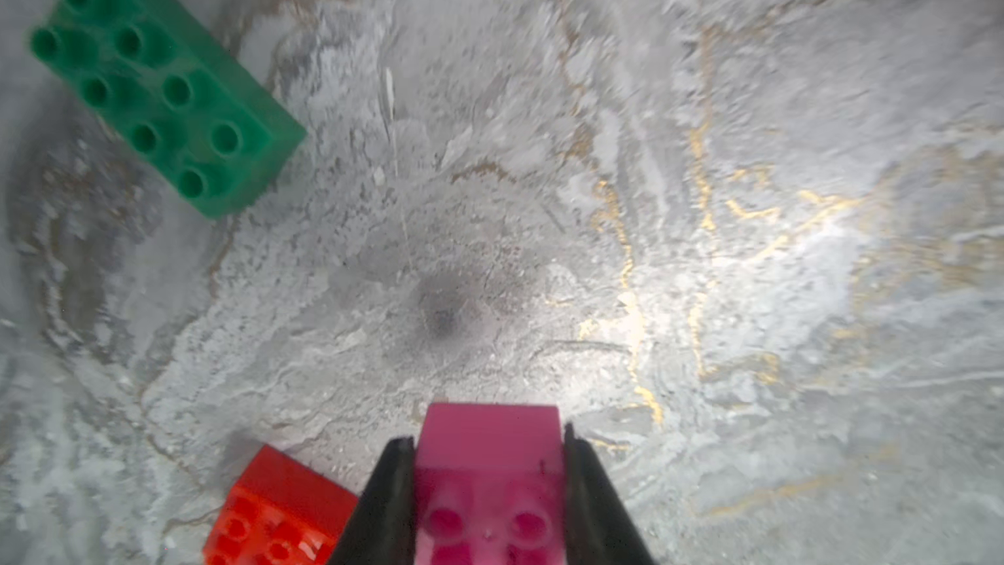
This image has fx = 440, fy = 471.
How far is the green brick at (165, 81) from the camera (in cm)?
11.5
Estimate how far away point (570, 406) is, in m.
0.15
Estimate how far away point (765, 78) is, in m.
0.12
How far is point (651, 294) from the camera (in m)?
0.14
